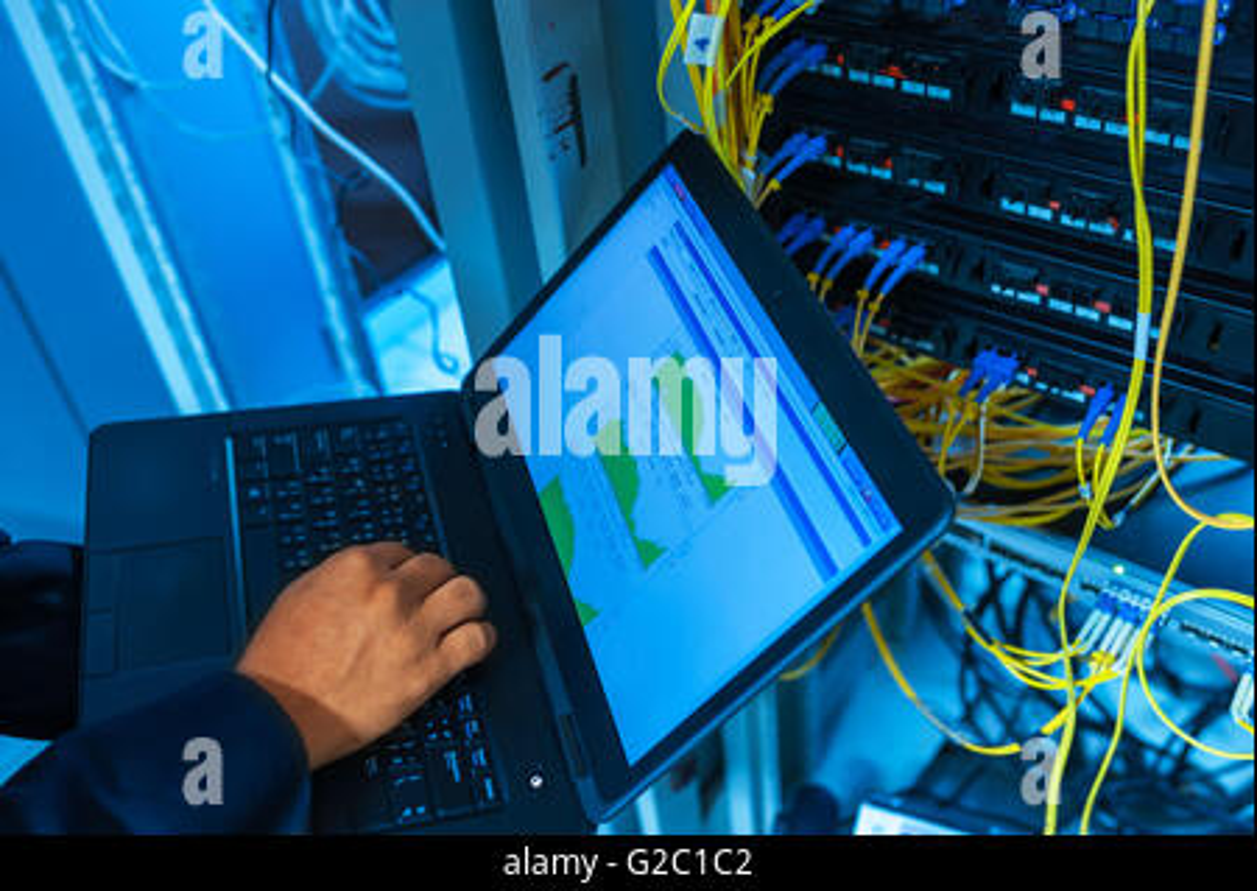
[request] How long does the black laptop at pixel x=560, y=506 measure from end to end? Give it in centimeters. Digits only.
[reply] 42.9
